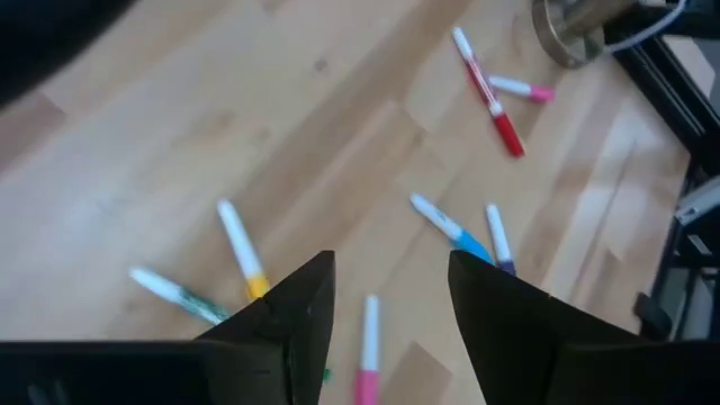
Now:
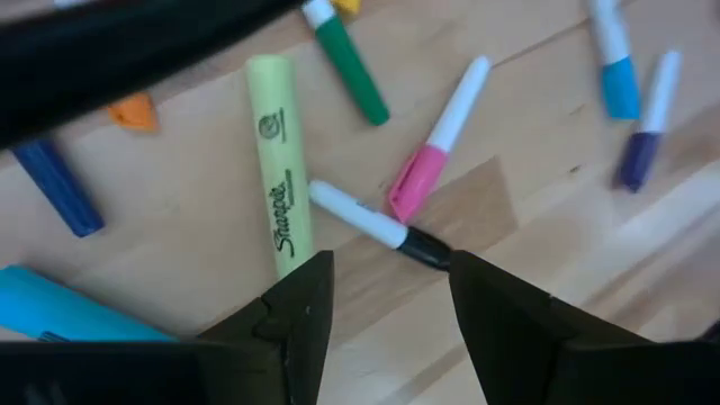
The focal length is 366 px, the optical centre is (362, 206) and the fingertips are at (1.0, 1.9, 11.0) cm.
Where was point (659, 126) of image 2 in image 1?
[508, 254]
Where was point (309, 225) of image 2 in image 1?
out of view
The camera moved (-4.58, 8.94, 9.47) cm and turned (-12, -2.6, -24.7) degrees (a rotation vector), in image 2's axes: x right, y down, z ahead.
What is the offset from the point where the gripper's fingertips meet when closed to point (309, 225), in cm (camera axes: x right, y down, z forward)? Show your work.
Match in image 1: out of view, so can't triangulate
Depth by eye ≈ 15.3 cm
Right of the camera = (x - centre x) · depth / focal length = (309 - 362) · 15.3 / 366 = -2.2 cm
Down from the camera = (y - centre y) · depth / focal length = (225 - 206) · 15.3 / 366 = 0.8 cm
Offset = (right, down, depth) - fingertips = (-2.2, 0.8, 15.3) - (1.0, 1.9, 11.0) = (-3.2, -1.1, 4.3) cm
Between the fingers? no
